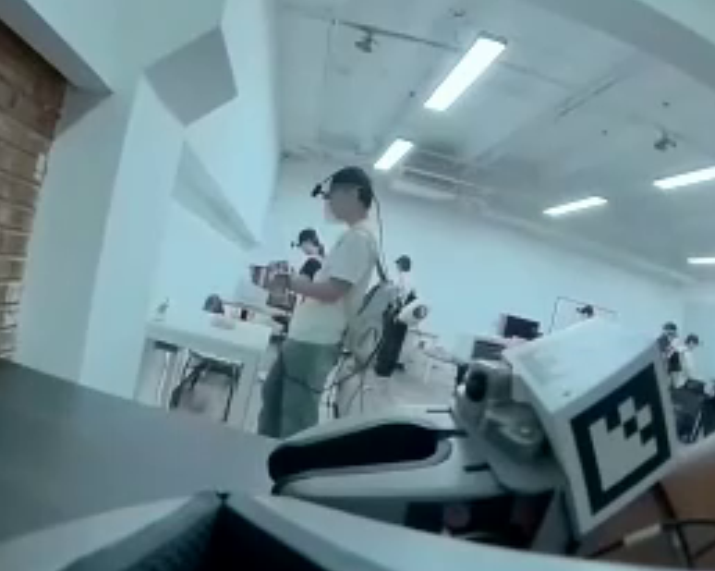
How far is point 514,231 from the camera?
4909 mm

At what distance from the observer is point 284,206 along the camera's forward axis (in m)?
4.58

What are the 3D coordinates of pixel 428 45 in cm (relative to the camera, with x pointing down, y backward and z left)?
(-183.2, -313.1, -63.0)

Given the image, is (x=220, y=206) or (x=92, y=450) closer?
(x=92, y=450)

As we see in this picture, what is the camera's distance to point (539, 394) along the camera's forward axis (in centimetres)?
19.8

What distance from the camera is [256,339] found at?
1988 millimetres

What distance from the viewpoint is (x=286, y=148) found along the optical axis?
4.60 m

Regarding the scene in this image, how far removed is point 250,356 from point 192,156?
2.900 ft

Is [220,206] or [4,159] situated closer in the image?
[4,159]

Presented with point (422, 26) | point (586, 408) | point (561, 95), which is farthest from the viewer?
point (561, 95)

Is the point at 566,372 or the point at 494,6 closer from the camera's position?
the point at 566,372

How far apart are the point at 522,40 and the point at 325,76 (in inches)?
68.46

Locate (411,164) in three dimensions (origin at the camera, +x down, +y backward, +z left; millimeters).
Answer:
(-1323, -4731, -629)

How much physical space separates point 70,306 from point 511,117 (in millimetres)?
4325

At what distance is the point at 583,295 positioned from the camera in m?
5.04

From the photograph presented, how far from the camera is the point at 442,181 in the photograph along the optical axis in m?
4.79

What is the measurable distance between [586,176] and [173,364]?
15.839 feet

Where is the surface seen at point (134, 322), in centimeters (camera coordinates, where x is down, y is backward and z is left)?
(11.4, -110.1, 64.3)

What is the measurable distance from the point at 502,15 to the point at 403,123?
178.1 cm

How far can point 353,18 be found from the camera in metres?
2.91

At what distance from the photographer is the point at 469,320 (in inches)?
189.79

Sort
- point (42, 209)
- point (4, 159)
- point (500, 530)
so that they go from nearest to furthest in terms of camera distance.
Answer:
point (500, 530), point (4, 159), point (42, 209)

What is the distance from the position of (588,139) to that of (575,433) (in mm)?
4831
